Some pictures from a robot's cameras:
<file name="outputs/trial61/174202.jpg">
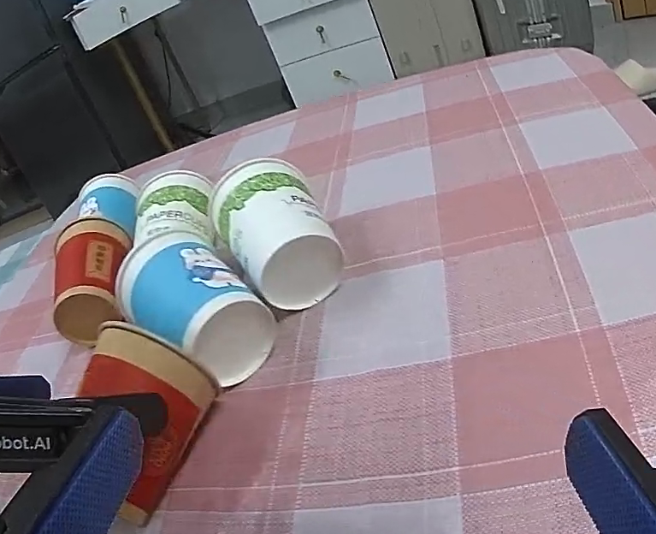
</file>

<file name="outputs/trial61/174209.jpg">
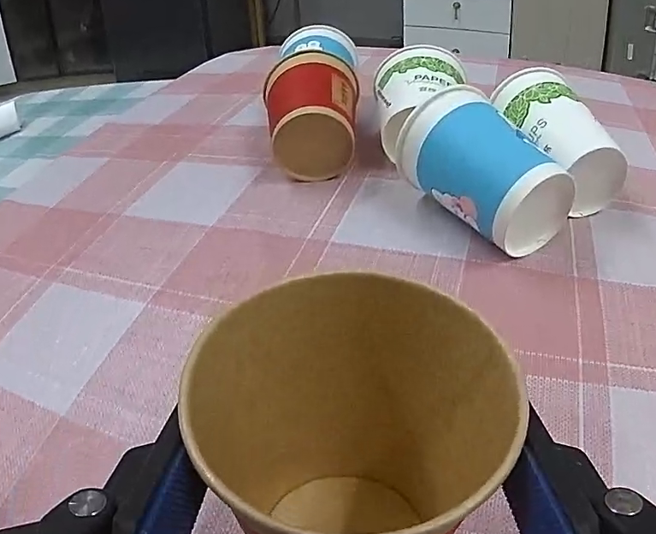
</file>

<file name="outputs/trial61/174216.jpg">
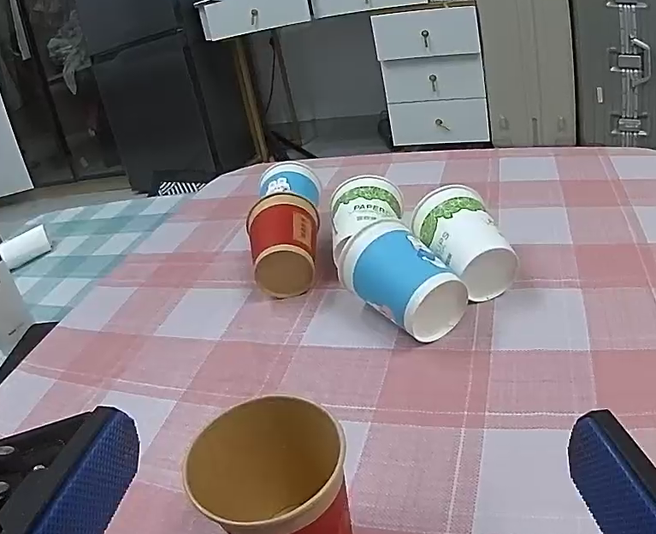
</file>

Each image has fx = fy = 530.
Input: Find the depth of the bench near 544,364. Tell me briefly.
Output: Estimated at 13 in.
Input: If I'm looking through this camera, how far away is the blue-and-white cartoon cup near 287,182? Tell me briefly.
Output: Approximately 22 in.
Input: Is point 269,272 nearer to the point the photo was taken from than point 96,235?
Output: Yes.
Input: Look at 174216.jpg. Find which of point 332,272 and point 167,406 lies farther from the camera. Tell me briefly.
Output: Point 332,272 sits farther back.
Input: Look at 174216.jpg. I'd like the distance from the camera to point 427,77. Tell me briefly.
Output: Estimated at 65 in.
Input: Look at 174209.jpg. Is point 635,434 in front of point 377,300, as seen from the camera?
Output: No.
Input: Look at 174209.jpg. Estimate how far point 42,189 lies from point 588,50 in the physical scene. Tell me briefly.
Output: ~61 in
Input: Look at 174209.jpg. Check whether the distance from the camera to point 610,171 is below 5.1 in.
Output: No.
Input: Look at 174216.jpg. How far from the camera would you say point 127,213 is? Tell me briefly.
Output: 40 in, roughly.
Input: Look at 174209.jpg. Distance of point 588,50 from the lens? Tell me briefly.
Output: 54 in from the camera.
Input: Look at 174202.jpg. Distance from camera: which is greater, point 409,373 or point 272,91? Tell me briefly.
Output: Probably point 272,91.
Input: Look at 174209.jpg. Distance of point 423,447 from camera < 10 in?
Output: Yes.
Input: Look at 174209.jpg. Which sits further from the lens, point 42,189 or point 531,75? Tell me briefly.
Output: My answer is point 42,189.
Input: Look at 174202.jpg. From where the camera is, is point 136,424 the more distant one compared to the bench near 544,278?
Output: No.
